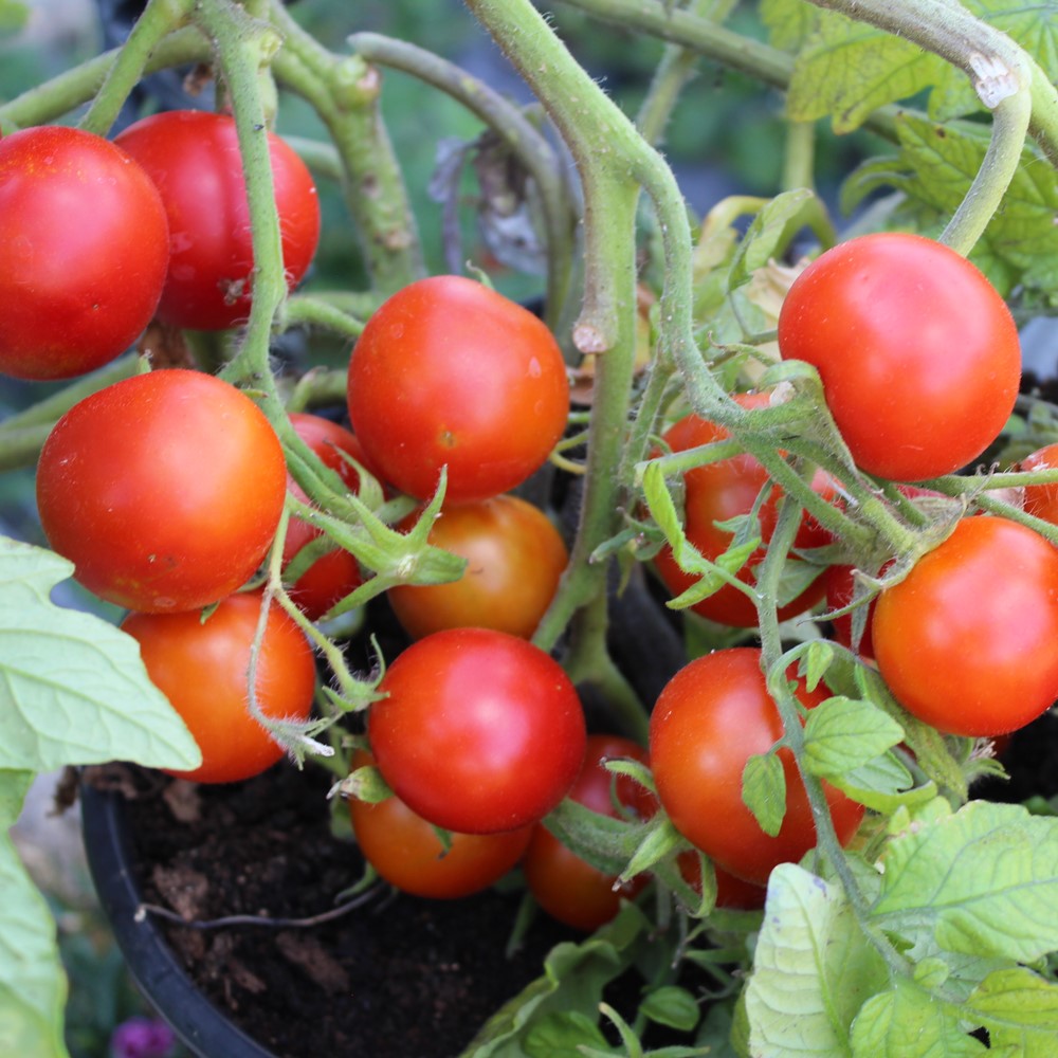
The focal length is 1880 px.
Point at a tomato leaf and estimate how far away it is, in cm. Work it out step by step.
Pixel: (846, 735)
Opposite edges: (805, 748), (895, 721)
Size in the image = √((895 − 805)² + (748 − 721)²) = 94 px
Physical size ≈ 1.4 cm
Distance = focal length × physical size ÷ size in the image = 1880 × 1.4 ÷ 94 = 28.0 cm
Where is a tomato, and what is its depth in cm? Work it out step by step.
Pixel: (162, 490)
Opposite edges: (43, 528), (280, 452)
Size in the image = √((280 − 43)² + (528 − 452)²) = 249 px
Physical size ≈ 4.1 cm
Distance = focal length × physical size ÷ size in the image = 1880 × 4.1 ÷ 249 = 31.0 cm
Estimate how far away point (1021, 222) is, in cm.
40.8
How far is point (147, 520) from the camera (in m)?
0.306
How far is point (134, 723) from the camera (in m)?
0.279
